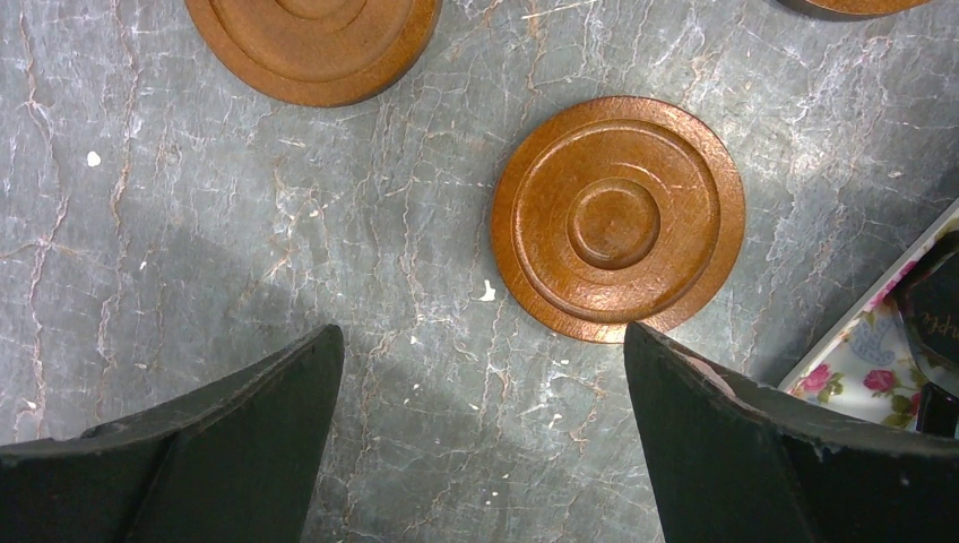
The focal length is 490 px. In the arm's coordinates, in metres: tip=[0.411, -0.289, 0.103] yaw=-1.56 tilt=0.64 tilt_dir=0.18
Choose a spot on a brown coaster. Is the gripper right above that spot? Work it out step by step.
Brown coaster: pixel (621, 206)
Where the gripper would land: (502, 273)
Error right in the image: about 0.051 m
Error up in the image: about 0.029 m
Image right, in the arm's axes = (cos(yaw), sin(yaw)) = (cos(-1.56), sin(-1.56)) = (0.011, -1.000)
Image up, in the arm's axes = (-sin(yaw), cos(yaw)) = (1.000, 0.011)
Move = error right * image right + error up * image up = 0.051 * (0.011, -1.000) + 0.029 * (1.000, 0.011) = (0.030, -0.051) m
Target = tip + move = (0.411, -0.289) + (0.030, -0.051) = (0.441, -0.340) m
Distance to move = sqrt(0.030^2 + (-0.051)^2) = 0.059 m
Lined up (within 0.02 m)? 0.059 >= 0.02, so no
